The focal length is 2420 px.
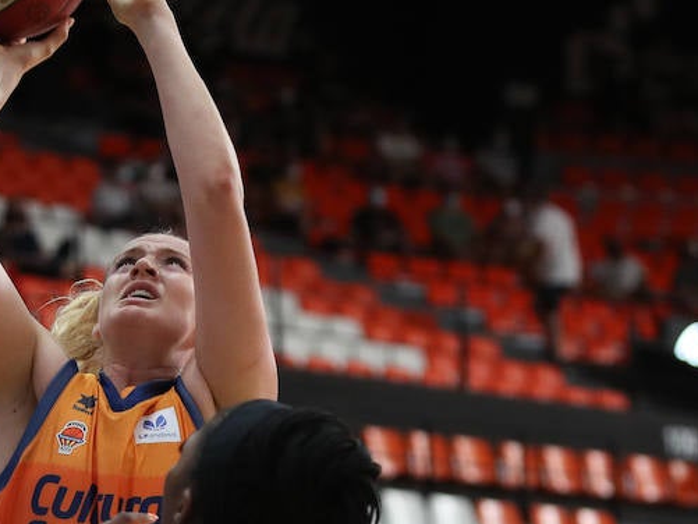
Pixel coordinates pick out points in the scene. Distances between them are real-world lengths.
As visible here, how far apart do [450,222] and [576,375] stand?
2520 millimetres

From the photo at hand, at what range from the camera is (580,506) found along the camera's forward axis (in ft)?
59.2

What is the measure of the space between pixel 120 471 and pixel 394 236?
17722 millimetres

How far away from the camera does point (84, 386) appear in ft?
13.2

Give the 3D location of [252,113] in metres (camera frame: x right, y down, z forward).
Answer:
(-0.94, -1.45, 23.79)

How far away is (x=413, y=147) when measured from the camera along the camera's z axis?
961 inches

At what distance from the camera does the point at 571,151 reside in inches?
1046

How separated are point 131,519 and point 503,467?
14853 millimetres

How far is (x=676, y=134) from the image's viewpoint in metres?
27.5

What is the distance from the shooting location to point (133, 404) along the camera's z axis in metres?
3.98

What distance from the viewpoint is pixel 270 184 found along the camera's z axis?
21.6 meters

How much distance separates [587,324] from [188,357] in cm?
1729

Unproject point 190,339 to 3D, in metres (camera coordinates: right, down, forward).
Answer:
(-0.27, 0.13, 4.08)

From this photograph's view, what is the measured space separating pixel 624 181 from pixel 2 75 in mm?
22411

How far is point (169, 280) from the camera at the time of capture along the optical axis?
404 centimetres

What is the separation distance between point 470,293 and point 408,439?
4291 mm

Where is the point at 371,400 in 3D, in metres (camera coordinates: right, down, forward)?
(0.16, 1.01, 17.64)

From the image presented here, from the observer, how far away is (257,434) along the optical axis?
292 centimetres
